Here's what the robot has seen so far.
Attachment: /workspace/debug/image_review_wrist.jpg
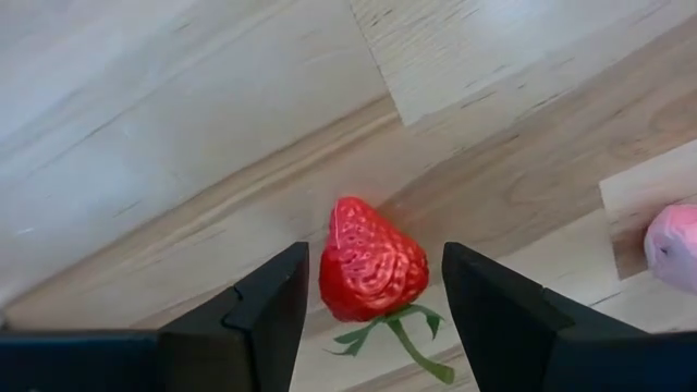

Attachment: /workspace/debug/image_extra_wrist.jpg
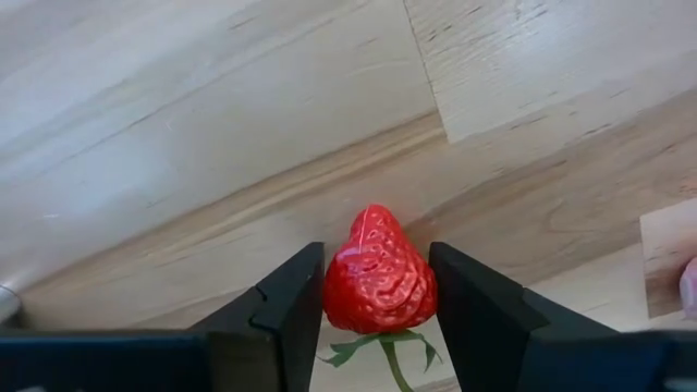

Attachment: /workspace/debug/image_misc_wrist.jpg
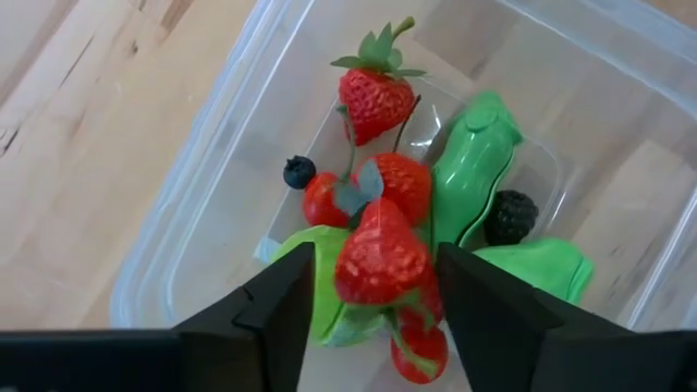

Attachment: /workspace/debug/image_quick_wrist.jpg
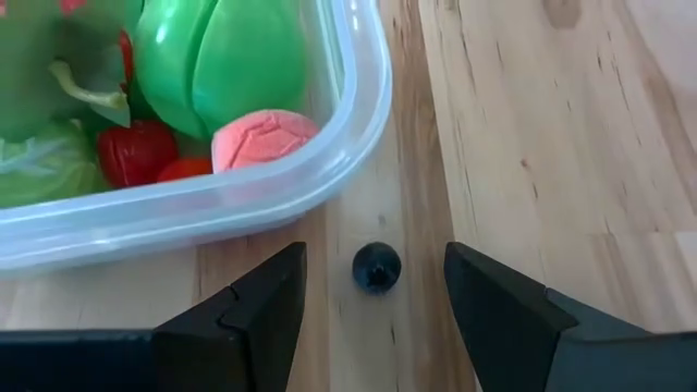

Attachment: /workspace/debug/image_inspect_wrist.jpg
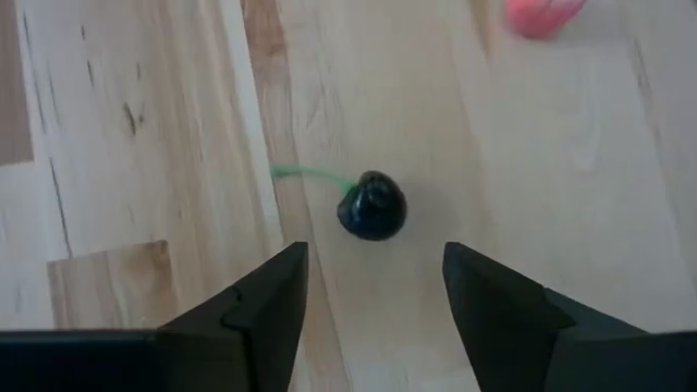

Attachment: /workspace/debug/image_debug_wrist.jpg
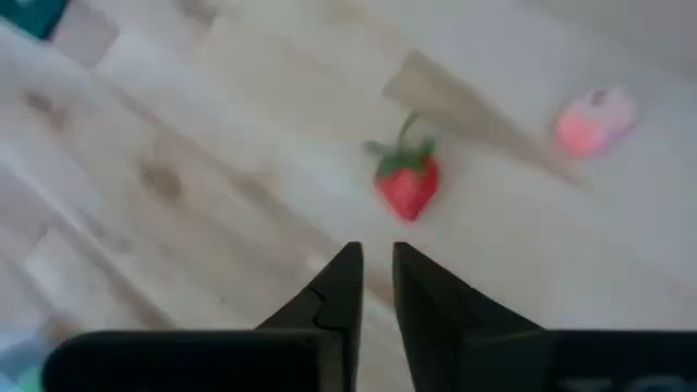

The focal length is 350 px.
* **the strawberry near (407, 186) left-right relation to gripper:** right
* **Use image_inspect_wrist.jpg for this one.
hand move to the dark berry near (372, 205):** left: 0.2 cm / up: 0.8 cm / forward: 2.6 cm
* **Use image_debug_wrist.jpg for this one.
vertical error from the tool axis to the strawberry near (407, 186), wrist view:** up: 0.1 cm
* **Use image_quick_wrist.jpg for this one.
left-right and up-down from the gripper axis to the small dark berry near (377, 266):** left: 0.2 cm / down: 0.2 cm
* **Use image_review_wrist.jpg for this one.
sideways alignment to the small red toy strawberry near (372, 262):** left: 0.4 cm
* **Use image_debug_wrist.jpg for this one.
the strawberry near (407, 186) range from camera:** 17.6 cm
